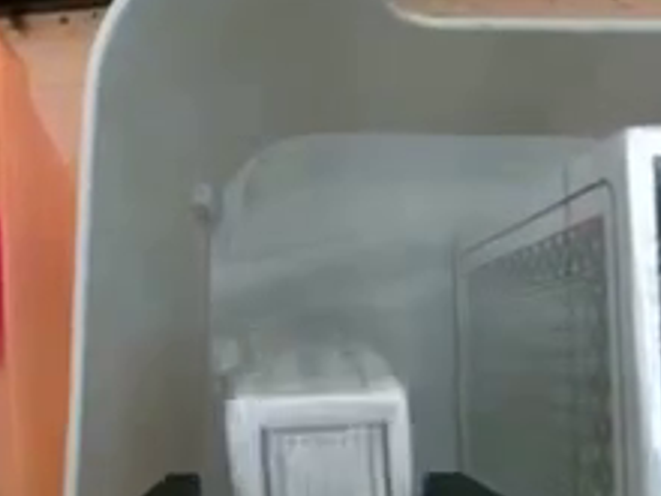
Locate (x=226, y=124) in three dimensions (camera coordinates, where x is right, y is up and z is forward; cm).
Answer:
(-1.9, 2.2, 17.7)

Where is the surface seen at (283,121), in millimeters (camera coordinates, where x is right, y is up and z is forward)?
(-10, 24, 190)

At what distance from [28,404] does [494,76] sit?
96 millimetres

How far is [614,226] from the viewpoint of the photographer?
11.3 centimetres

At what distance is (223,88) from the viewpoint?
6.43 inches

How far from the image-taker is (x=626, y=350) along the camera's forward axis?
0.110 m

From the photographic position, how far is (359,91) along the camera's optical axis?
179 millimetres

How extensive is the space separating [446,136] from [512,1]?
0.106ft

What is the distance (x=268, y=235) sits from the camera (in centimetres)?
19.9

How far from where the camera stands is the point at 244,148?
7.61 inches

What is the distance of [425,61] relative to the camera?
0.166 meters

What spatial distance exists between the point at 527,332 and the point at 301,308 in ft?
0.197

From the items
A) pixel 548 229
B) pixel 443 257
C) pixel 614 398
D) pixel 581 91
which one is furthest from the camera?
pixel 443 257

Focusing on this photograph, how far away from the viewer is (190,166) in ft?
0.561

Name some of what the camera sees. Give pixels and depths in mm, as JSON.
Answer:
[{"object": "grey bin", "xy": [157, 160], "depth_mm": 152}]

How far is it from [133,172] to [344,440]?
57mm

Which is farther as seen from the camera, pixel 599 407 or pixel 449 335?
pixel 449 335

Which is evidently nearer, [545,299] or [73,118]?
[545,299]
